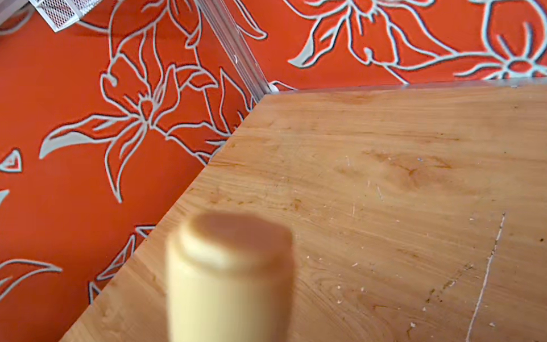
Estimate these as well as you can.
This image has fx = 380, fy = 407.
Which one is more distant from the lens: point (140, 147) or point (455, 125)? point (140, 147)
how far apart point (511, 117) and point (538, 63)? roughly 9.3 centimeters
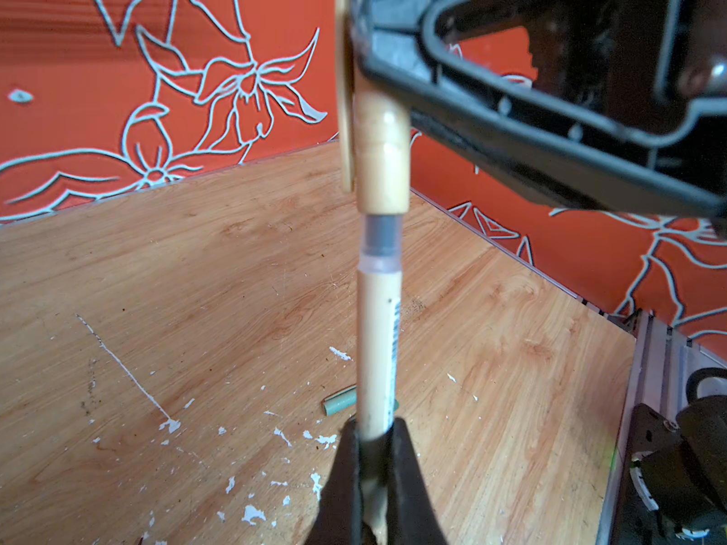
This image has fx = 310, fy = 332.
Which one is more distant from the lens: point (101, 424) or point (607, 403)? point (607, 403)
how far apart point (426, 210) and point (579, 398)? roughly 38.4 centimeters
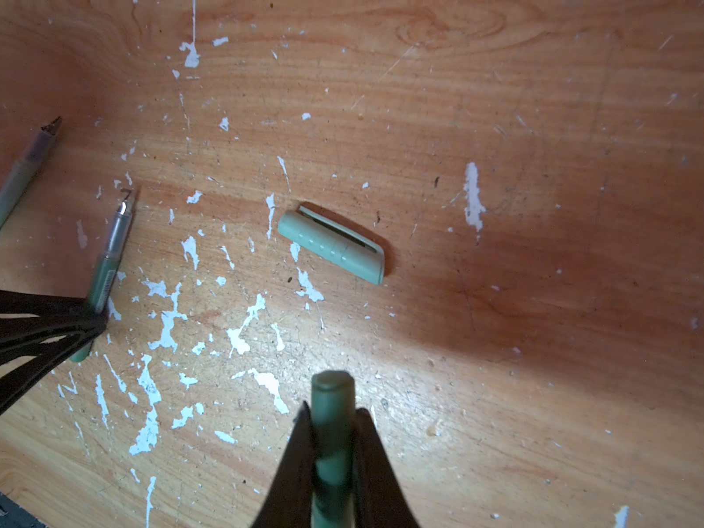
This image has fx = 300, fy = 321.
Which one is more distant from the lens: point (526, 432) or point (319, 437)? point (526, 432)
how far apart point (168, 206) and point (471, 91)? roughly 17.8 centimeters
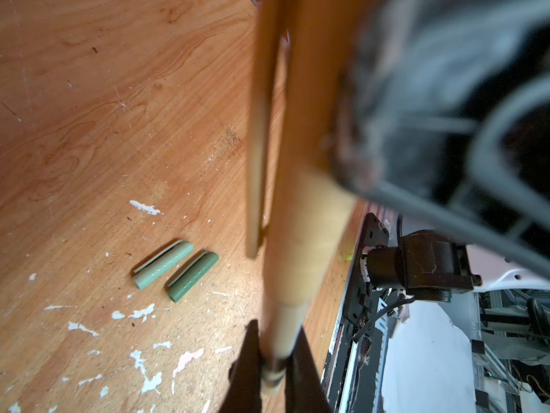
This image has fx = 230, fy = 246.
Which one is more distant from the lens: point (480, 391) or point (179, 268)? point (480, 391)
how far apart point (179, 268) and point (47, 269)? roughly 10.0 centimeters
